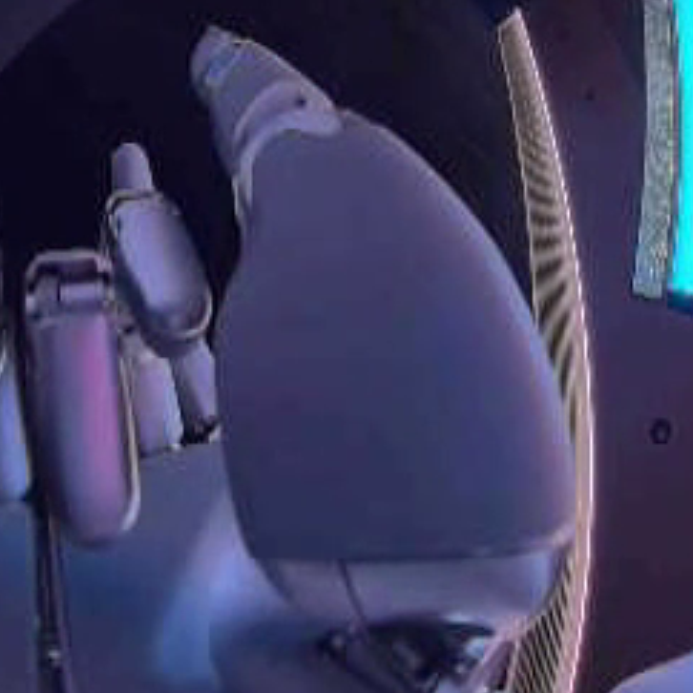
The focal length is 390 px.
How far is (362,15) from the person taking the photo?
1.23 m

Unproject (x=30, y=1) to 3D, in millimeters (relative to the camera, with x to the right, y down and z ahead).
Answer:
(-249, -214, 182)

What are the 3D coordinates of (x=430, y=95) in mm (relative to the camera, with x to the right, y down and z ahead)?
(378, -782, 1436)

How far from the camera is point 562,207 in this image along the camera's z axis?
165.3 cm

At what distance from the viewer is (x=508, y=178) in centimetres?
178.2

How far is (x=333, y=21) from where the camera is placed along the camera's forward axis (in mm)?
1109

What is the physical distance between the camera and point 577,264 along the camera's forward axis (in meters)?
1.52

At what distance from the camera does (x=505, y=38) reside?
2309 mm

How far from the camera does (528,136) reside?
192.5cm

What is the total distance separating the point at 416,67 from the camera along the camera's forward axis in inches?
55.40

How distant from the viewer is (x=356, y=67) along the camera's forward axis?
45.13 inches
